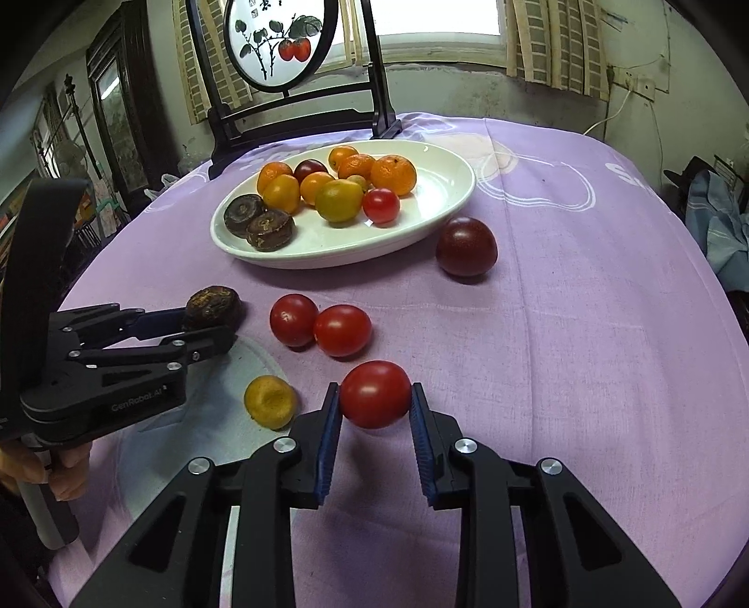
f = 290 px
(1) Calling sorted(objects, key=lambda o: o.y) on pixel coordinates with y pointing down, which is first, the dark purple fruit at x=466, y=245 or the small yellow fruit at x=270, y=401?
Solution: the dark purple fruit
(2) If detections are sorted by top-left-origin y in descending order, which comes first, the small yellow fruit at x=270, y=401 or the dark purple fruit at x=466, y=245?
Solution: the small yellow fruit
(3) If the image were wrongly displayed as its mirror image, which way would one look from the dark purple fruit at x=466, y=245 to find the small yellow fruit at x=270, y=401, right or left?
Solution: right
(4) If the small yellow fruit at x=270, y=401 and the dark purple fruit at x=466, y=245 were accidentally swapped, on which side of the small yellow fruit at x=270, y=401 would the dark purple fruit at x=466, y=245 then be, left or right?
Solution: left
